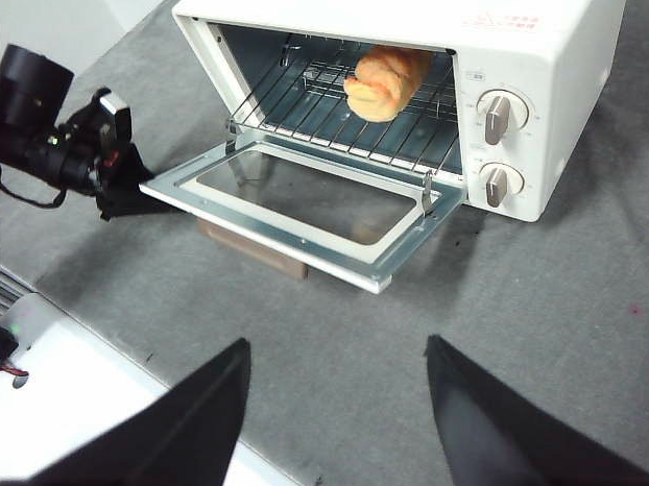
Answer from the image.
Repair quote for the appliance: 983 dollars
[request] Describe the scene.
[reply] A white toaster oven sits on a grey surface with its glass door open and a golden-tan bread-like item on the wire rack inside. Black mechanical parts are visible at the left, and two dark gripper fingers reach in from the bottom. Part of a white surface shows in the lower left corner.
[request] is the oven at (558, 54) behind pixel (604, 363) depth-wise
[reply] nope
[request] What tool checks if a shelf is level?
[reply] A spirit level
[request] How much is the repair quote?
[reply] The repair quote is 983 dollars.
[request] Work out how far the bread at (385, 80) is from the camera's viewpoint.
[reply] 16.1 inches
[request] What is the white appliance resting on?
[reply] The white appliance is resting on a grey surface.
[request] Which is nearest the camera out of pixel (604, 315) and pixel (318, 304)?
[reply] pixel (604, 315)
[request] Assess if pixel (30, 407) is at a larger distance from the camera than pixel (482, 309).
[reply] yep
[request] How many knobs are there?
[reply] Two knobs
